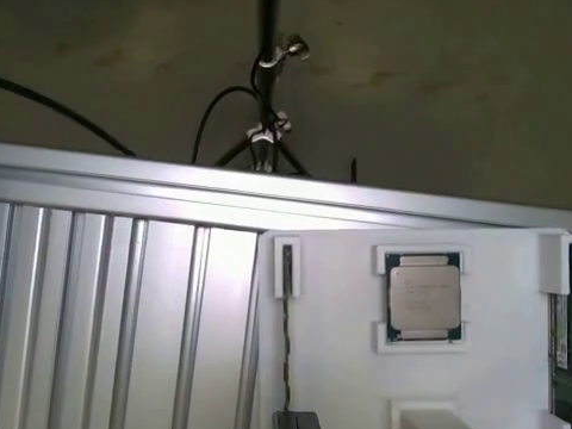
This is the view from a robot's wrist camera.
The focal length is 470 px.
To grasp the processor chip at (x=422, y=280), the gripper must open about 4.2 cm.
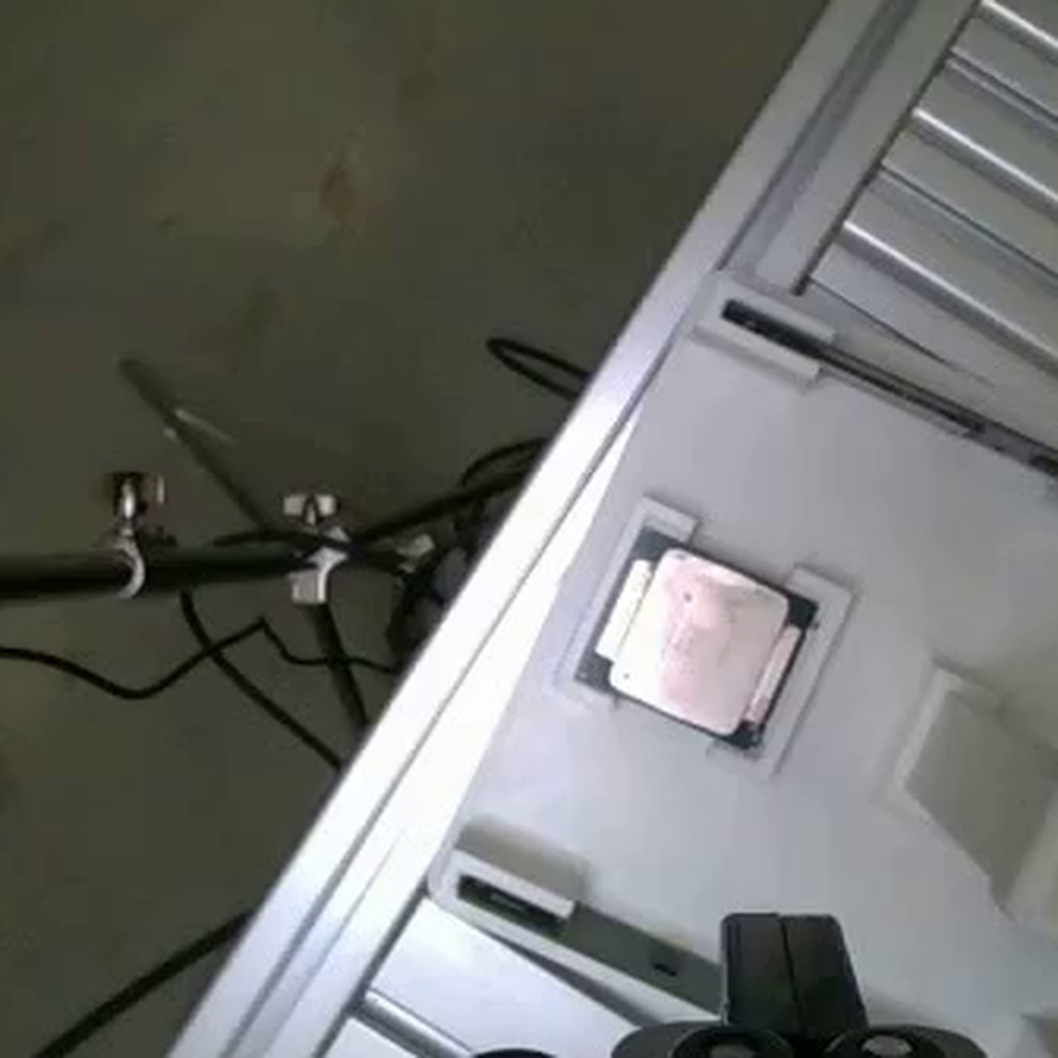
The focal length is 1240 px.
To grasp the square silver processor chip at (x=697, y=643), the gripper must open about 4.9 cm.
